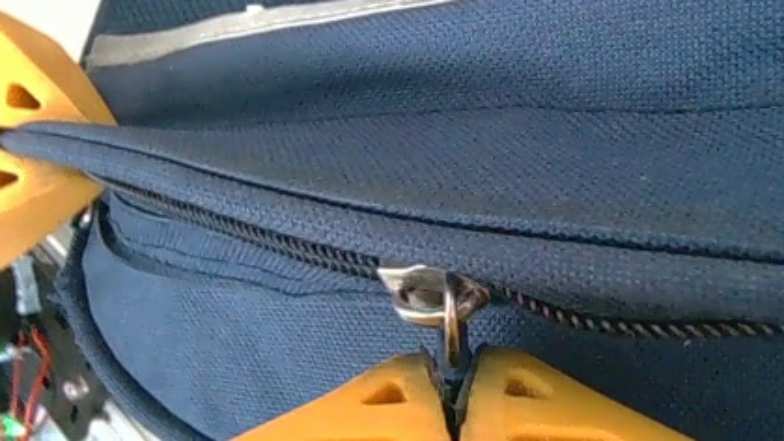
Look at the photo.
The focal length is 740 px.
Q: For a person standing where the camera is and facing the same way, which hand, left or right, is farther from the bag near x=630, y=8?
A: Left.
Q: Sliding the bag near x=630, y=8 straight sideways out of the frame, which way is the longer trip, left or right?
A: Left.
